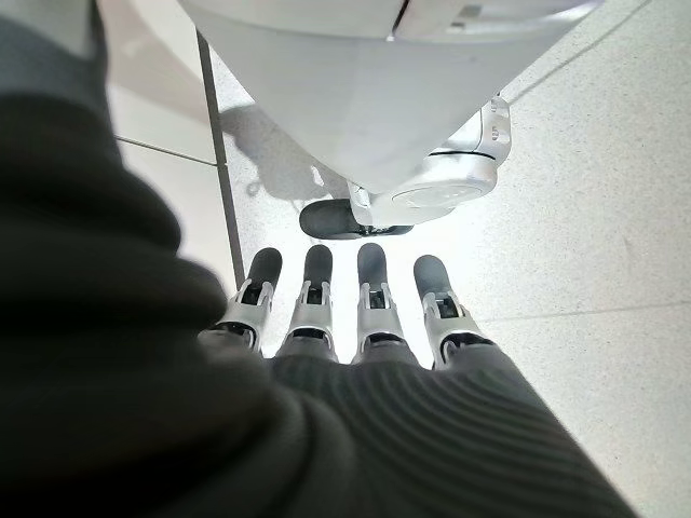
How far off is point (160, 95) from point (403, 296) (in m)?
0.44

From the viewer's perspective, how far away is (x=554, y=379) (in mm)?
529

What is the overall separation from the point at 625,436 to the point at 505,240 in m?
0.40

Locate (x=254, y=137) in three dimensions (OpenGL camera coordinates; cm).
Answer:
(-9.8, 19.1, -50.2)

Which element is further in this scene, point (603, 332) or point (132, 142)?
point (603, 332)

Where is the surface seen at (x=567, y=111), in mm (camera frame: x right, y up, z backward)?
(396, 233, -500)

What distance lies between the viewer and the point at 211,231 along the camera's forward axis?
0.44m

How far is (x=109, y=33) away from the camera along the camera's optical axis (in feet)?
0.94

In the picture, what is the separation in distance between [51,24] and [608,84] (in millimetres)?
709

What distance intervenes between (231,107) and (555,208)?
21.26 inches

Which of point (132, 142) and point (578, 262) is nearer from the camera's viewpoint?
point (132, 142)

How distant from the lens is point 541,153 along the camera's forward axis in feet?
1.67

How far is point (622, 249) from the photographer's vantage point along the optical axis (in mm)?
506

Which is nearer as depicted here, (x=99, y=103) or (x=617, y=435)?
(x=99, y=103)

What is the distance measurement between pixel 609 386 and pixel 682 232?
0.902 ft

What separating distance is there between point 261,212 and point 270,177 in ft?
0.18

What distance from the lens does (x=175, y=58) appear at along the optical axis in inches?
15.70

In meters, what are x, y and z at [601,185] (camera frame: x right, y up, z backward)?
(0.454, 0.118, -0.504)

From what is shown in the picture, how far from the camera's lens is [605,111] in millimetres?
495

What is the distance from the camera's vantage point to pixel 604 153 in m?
0.50

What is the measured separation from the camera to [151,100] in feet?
1.12
